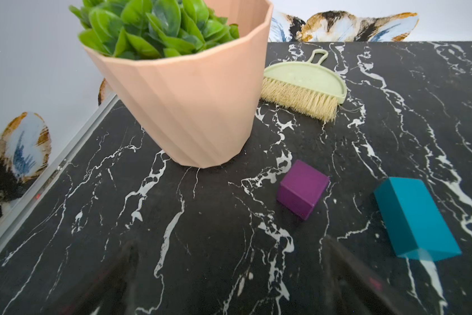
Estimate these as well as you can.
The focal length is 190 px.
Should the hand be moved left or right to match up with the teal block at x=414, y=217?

right

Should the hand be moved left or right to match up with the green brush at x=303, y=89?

right

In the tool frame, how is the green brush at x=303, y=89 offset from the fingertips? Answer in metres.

right 0.097 m, up 0.032 m, forward 0.194 m

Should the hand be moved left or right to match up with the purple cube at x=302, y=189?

right

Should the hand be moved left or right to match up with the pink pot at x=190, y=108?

left

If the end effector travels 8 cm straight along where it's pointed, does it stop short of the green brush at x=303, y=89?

yes

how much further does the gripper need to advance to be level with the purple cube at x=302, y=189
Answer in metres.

0.054 m

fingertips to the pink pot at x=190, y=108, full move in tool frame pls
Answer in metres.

left 0.027 m, up 0.050 m, forward 0.057 m

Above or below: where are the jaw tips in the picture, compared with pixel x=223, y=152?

below

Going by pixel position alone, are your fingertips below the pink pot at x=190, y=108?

yes

